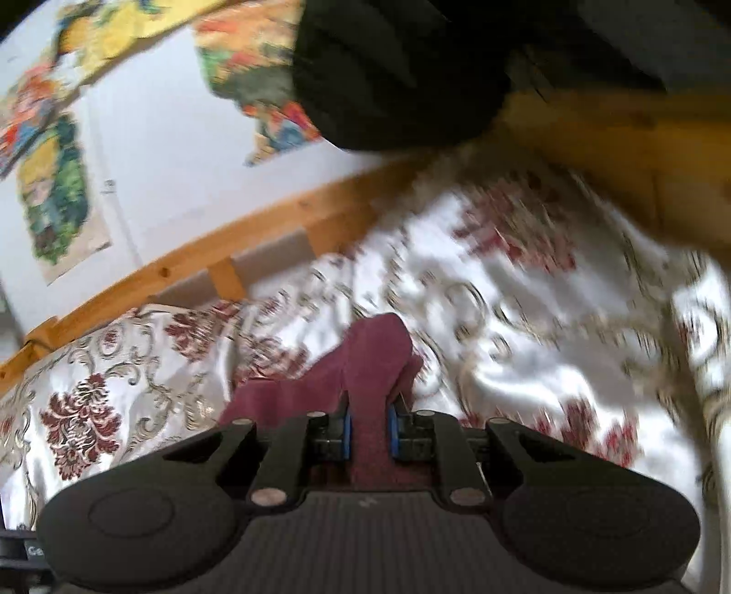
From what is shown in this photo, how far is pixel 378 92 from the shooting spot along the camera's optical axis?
0.892 ft

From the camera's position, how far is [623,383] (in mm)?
170

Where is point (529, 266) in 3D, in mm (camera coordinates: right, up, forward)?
(154, 52, 302)

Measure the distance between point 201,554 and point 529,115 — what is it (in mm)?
537

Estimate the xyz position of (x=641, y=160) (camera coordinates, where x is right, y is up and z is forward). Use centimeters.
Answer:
(28.5, 16.8, 24.2)

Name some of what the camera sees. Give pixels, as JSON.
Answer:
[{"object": "cloth", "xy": [366, 361]}]

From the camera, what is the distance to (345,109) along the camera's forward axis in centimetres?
29.4

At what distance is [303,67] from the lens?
281 mm

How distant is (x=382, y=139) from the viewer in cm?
32.1

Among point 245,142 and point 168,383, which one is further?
point 245,142

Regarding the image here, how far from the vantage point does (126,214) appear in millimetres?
540

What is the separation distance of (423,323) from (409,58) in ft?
0.851

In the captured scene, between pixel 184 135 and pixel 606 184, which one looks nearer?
pixel 606 184

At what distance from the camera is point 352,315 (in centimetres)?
38.1

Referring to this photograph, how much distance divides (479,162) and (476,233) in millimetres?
131

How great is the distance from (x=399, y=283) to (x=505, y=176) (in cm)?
18.9

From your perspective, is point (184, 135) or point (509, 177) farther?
point (184, 135)

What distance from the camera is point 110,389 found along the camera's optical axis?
1.397ft
